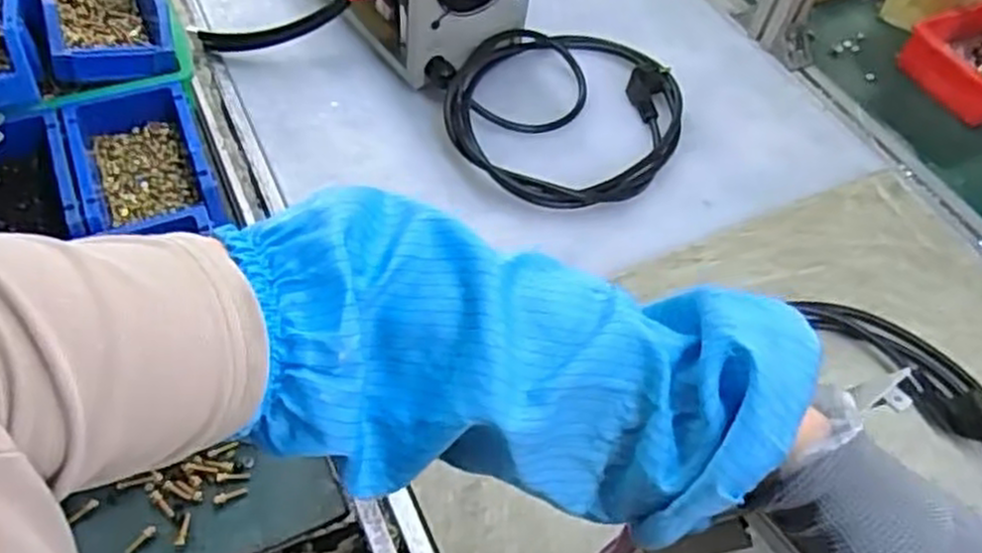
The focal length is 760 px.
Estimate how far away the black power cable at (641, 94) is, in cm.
81.3
